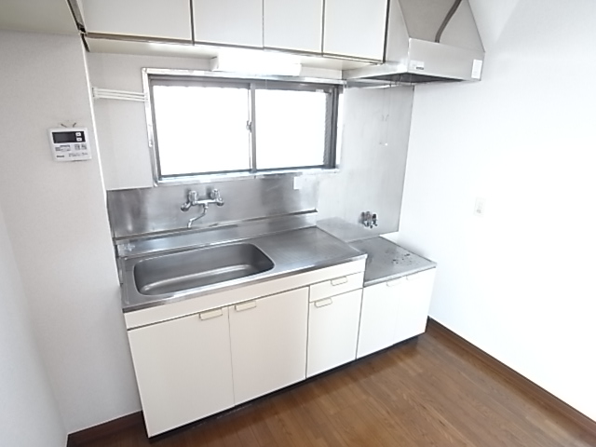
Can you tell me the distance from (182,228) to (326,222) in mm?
1010

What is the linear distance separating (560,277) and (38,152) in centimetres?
256

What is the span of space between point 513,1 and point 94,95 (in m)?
2.22

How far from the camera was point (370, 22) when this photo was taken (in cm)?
168

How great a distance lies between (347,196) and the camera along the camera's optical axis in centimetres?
248

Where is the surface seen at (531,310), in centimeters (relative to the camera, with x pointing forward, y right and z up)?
(200, 139, -52)

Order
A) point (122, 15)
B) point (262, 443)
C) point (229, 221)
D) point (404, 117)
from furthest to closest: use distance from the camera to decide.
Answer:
point (404, 117) > point (229, 221) > point (262, 443) > point (122, 15)

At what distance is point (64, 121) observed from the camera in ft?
4.20

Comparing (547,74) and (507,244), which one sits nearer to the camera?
(547,74)

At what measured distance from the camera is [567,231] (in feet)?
5.84

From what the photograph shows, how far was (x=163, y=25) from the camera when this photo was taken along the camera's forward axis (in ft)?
4.26

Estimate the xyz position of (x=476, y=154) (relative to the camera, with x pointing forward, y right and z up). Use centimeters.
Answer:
(217, 115, 45)

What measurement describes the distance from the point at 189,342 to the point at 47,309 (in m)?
0.61

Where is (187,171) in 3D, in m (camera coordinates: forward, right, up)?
(1.97, -0.65, 0.30)

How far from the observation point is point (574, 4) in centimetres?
162

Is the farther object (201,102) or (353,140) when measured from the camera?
(353,140)

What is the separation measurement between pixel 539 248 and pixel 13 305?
252 cm

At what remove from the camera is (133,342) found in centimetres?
143

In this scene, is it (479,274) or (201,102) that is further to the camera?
(479,274)

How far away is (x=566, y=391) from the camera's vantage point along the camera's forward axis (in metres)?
1.90

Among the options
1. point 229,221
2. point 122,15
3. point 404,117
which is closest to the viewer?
point 122,15

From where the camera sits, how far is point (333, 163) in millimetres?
2379

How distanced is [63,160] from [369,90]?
1.86 meters
